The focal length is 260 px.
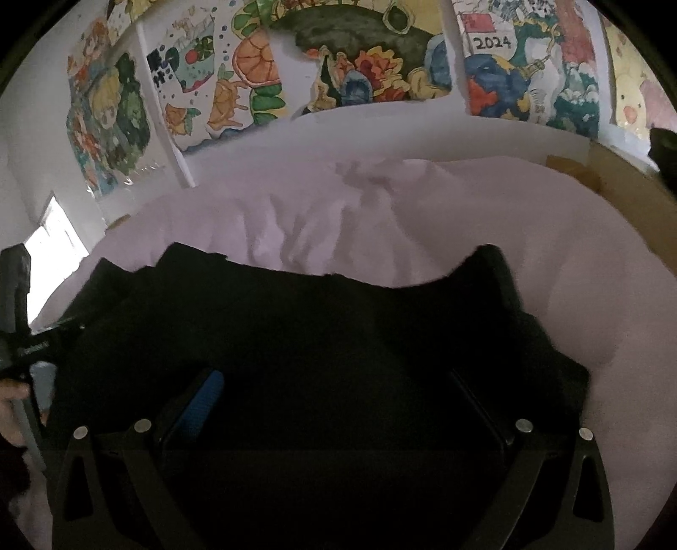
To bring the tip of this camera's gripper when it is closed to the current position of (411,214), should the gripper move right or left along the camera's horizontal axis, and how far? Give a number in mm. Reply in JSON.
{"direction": "right", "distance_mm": 74}

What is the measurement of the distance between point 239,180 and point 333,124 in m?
0.179

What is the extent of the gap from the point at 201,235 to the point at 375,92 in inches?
12.71

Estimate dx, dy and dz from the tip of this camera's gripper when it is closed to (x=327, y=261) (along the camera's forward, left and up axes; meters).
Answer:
(0.109, 0.009, 0.063)

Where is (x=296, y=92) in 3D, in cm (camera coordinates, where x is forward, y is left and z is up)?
(31.6, 6.1, 31.3)

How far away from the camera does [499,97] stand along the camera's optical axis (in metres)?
0.239

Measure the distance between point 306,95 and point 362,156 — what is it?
0.138 metres

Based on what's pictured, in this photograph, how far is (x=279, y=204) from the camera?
315mm

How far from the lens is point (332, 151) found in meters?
0.382

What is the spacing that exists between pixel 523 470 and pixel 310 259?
0.232m

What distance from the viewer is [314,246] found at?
0.258m

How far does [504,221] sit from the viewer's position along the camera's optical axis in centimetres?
17.7

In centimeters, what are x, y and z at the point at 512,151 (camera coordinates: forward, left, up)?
(29.1, -27.7, 21.9)

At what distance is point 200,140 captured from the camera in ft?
1.285

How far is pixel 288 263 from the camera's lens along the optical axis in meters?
0.254

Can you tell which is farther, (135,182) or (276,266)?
(135,182)

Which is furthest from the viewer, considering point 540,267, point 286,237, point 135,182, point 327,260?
point 135,182

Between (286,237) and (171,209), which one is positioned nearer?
(286,237)

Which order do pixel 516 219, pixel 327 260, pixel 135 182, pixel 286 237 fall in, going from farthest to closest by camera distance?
pixel 135 182, pixel 286 237, pixel 327 260, pixel 516 219

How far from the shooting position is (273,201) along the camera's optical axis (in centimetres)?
32.2

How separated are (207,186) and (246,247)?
0.215 metres

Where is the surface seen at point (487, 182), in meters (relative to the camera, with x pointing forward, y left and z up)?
(0.220, -0.159, 0.113)

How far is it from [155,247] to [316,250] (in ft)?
0.799

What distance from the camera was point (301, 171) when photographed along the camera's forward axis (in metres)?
0.357

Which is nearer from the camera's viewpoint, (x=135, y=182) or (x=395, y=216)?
(x=395, y=216)

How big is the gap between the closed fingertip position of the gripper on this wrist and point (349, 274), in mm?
103
